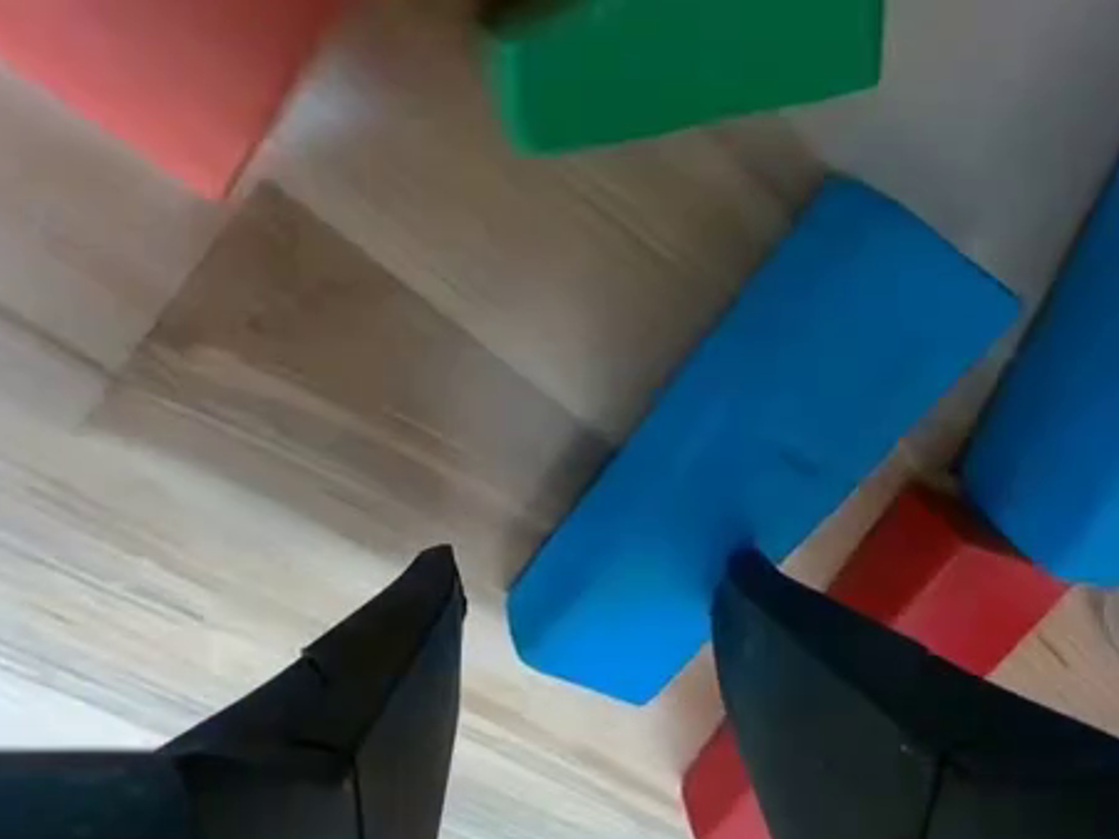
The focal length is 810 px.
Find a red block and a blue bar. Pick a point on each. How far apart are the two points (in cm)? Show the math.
Red block: pixel (949, 619), depth ~ 11.8 cm
Blue bar: pixel (775, 425), depth ~ 10.3 cm
Difference in the image plane ~ 4.1 cm
Depth difference = 11.8 - 10.3 = 1.5 cm
Straight-line distance = sqrt(difference in the image plane**2 + depth difference**2) = sqrt(4.1**2 + 1.5**2) = 4.4 cm
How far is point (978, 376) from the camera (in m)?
0.113
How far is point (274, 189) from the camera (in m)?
0.089
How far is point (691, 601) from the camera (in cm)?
11.7
